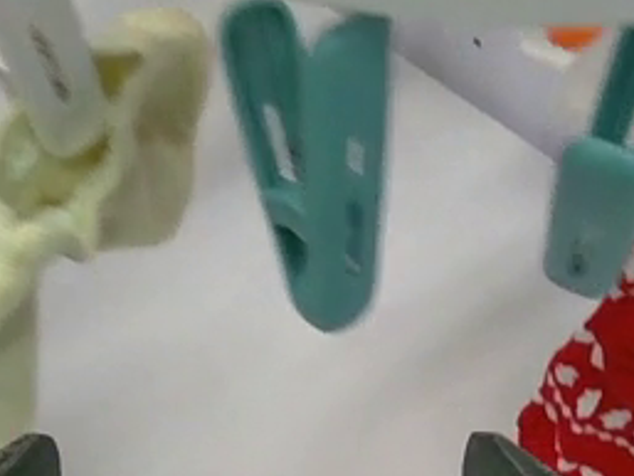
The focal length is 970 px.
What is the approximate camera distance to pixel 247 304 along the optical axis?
0.54 m

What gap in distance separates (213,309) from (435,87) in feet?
0.91

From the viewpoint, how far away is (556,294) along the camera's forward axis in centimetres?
57.7

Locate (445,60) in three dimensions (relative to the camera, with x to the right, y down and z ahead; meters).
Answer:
(0.092, -0.127, 0.720)

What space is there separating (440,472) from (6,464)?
37.6 cm

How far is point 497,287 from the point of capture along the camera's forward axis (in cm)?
57.6

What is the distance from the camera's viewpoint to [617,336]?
1.095 ft

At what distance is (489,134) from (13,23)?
56.6 centimetres

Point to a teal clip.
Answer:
(307, 151)

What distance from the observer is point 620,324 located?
1.087 feet

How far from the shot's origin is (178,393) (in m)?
0.49

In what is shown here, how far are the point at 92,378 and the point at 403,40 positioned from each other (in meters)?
0.38

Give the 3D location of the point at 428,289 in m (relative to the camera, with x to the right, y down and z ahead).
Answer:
(0.064, 0.031, 0.568)

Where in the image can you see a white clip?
(28,16)

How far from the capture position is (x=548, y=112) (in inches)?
26.22

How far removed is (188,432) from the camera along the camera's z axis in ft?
1.55
